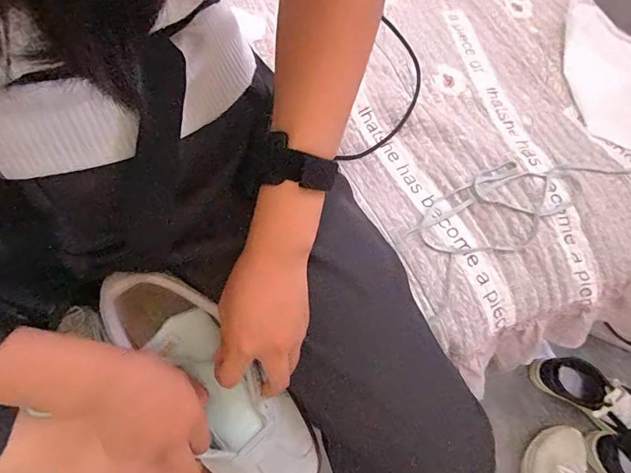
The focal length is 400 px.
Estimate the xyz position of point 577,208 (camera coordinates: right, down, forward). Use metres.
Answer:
(0.303, -0.033, 0.479)

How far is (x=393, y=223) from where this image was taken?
18.19 inches

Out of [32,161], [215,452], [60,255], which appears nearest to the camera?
[32,161]

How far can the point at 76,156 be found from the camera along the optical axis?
0.872ft

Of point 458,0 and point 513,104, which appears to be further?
point 458,0

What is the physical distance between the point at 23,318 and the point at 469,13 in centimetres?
66.4

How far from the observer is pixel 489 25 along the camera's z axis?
59.2cm

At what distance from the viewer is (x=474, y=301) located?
1.482 ft

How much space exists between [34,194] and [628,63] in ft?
2.299

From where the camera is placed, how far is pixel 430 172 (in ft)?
1.612

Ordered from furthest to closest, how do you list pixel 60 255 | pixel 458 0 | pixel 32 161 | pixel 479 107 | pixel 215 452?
pixel 458 0 > pixel 479 107 > pixel 215 452 > pixel 60 255 > pixel 32 161

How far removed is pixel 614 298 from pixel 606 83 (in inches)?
10.73

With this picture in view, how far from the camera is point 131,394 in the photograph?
0.278 m

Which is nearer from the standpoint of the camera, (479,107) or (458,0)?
(479,107)

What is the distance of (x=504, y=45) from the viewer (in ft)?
1.892

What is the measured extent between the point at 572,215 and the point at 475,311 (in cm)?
16.4

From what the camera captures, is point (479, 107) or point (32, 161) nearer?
point (32, 161)

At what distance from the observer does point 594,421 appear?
2.685 ft

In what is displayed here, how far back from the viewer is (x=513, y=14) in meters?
0.593

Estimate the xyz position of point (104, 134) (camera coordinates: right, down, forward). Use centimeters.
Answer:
(-14.0, -6.8, 26.5)

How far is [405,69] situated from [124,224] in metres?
0.411

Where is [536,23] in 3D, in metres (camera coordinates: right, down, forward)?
(0.312, -0.302, 0.584)

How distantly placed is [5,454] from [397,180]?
45.9cm
